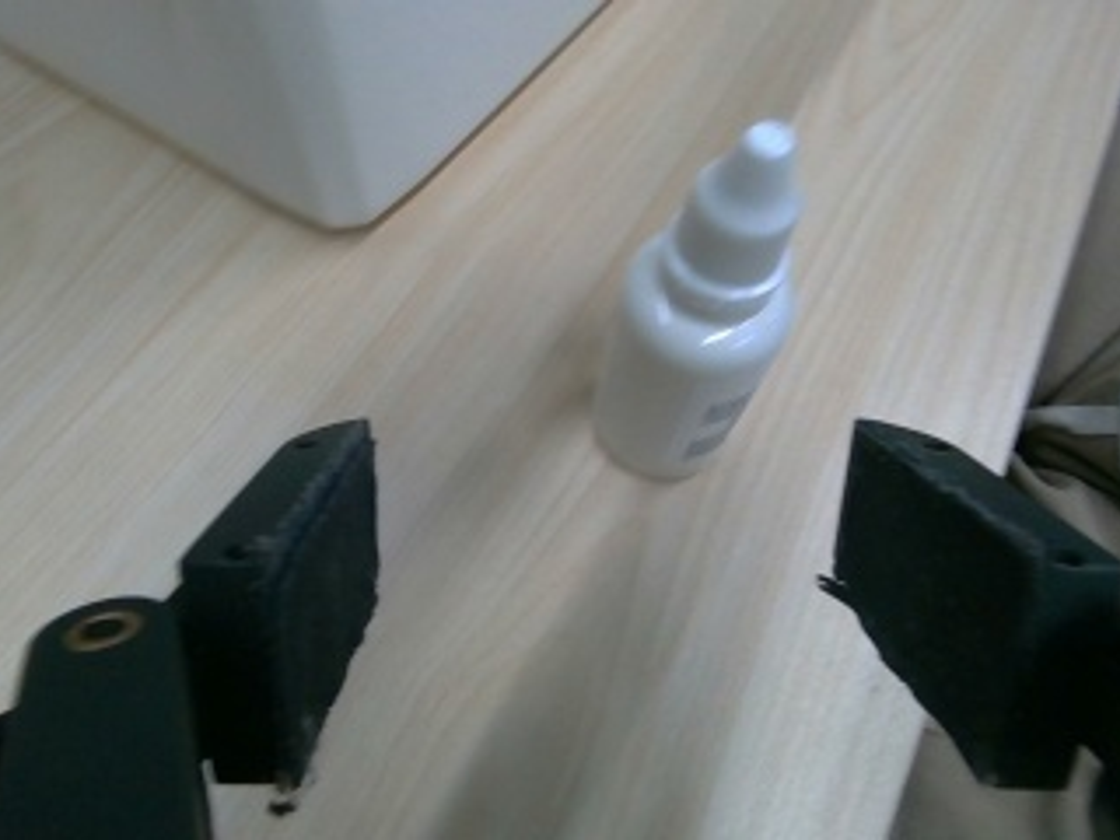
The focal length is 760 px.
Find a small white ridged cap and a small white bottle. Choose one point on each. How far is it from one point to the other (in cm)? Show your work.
Small white ridged cap: at (736, 218), depth ≈ 10.7 cm
Small white bottle: at (698, 334), depth ≈ 12.3 cm
Difference in the image plane ≈ 1.5 cm
Depth difference = 12.3 - 10.7 = 1.6 cm
Total distance = √(difference in the image plane² + depth difference²) = √(1.5² + 1.6²) = 2.2 cm
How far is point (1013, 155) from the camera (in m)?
0.22
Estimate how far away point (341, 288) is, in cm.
18.9
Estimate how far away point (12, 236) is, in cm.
19.2
